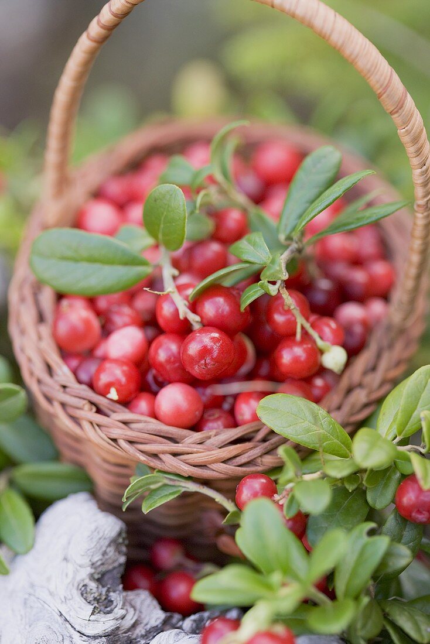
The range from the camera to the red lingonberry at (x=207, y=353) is 5.6 inches.
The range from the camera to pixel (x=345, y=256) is 7.3 inches.
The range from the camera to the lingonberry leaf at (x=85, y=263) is 6.1 inches.
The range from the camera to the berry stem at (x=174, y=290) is 5.8 inches.
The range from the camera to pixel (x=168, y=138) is 8.1 inches.
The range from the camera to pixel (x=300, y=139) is 8.1 inches.
